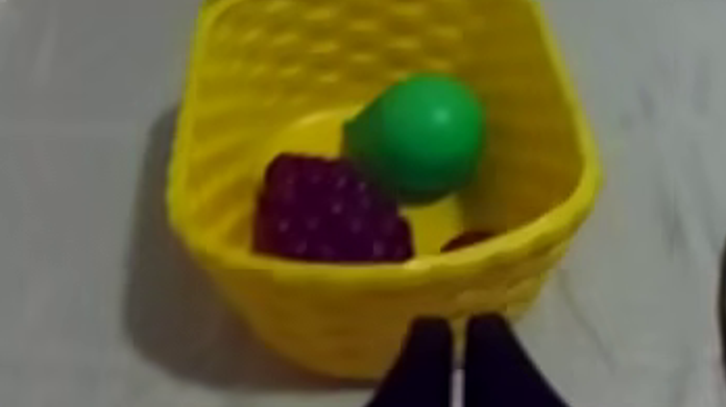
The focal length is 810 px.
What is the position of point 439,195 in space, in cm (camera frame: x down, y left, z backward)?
(-0.5, -4.4, -47.1)

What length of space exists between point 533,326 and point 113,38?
40.7 cm

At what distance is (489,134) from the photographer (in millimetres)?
472

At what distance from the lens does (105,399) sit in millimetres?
403

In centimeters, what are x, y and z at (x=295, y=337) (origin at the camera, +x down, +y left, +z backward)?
(6.2, 3.2, -36.9)

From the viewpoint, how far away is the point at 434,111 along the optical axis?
1.493 feet

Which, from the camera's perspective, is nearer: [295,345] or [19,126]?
[295,345]

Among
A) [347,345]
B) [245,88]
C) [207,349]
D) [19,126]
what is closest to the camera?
[347,345]

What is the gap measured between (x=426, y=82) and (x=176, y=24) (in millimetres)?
258

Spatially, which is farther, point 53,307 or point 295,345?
point 53,307

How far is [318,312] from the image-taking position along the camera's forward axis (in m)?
0.34

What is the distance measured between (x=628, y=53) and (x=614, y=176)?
0.13 m

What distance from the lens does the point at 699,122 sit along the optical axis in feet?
1.67

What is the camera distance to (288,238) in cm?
40.4

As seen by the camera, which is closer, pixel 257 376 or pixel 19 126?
pixel 257 376

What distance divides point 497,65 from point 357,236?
0.496 feet

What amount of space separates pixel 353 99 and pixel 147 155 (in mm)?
144

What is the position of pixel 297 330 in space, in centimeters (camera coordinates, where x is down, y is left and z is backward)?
(5.7, 3.0, -36.2)

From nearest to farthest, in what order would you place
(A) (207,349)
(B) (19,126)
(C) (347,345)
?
(C) (347,345) → (A) (207,349) → (B) (19,126)

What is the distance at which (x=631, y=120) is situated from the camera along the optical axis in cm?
51.7

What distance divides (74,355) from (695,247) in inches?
14.11

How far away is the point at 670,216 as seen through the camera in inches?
18.09

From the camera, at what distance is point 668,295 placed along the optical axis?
1.381 ft
